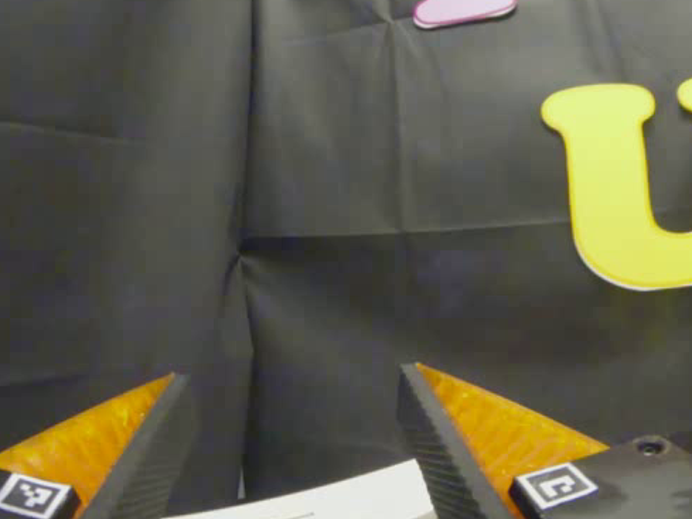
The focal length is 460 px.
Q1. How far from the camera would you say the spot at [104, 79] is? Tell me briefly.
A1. About 0.561 meters from the camera.

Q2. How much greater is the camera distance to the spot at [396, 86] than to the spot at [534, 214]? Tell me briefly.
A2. Estimated 0.094 meters.

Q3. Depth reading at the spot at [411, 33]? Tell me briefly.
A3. Roughly 0.684 meters.

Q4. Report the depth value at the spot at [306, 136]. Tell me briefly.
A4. About 0.768 meters from the camera.

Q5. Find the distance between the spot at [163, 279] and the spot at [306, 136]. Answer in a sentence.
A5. It's about 0.373 meters.

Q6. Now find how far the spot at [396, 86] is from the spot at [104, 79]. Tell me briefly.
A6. ~0.477 meters

